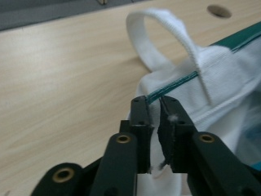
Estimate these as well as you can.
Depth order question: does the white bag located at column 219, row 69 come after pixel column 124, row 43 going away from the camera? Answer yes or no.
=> No
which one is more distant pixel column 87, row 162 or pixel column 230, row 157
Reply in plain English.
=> Pixel column 87, row 162 is the farther one.
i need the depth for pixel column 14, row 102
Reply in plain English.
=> 0.178 m.
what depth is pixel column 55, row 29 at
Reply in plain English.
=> Its depth is about 0.246 m.
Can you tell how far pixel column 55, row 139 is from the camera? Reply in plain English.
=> Estimated at 0.160 m.
